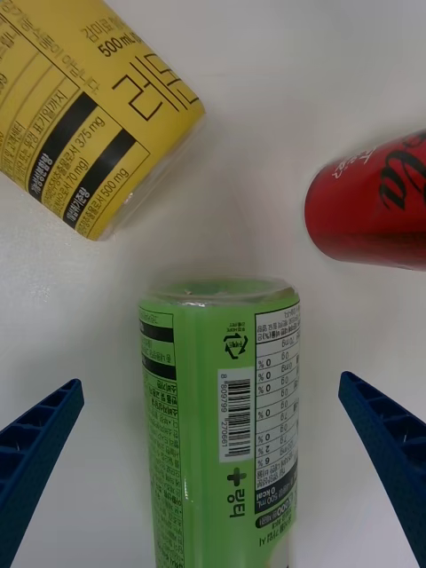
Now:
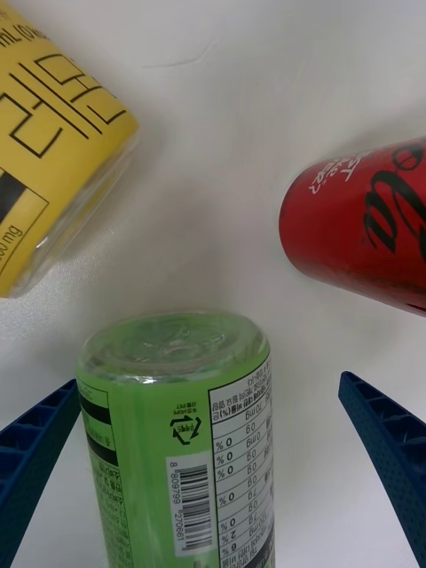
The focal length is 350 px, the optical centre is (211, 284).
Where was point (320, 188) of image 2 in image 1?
[342, 173]
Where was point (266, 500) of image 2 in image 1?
[294, 429]
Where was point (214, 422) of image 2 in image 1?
[258, 342]
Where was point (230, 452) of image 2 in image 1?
[269, 371]
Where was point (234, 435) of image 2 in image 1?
[273, 357]
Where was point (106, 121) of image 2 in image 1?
[190, 101]
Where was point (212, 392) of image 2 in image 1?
[258, 316]
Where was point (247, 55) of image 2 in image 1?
[282, 69]
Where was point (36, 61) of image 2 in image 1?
[145, 56]
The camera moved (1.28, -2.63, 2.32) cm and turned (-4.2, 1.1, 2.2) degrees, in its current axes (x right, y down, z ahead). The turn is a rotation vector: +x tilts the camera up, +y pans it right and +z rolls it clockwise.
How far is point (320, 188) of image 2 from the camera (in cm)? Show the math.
Same point in image 1: (342, 173)
Lens distortion: small
Without the rotation = (342, 173) rotated by (4.2, -1.1, -2.2) degrees = (333, 140)
Shift in y = 140 - 188 = -48 px
Pixels from centre = 140 - 284 = -144 px
Depth = (focal length · move down - pixels from centre · move ahead) / shift = (350 · (-2.63) - (-144) · 2.32) / (-48) = (-920.5 - (-334.08)) / (-48) = -586.42 / (-48) = 12.2 cm
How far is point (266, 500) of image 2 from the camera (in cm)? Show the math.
Same point in image 1: (294, 429)
Lens distortion: small
Without the rotation = (294, 429) rotated by (4.2, -1.1, -2.2) degrees = (290, 396)
Shift in y = 396 - 500 = -104 px
Pixels from centre = 396 - 284 = 112 px
Depth = (focal length · move down - pixels from centre · move ahead) / shift = (350 · (-2.63) - 112 · 2.32) / (-104) = (-920.5 - 259.84) / (-104) = -1180.34 / (-104) = 11.3 cm
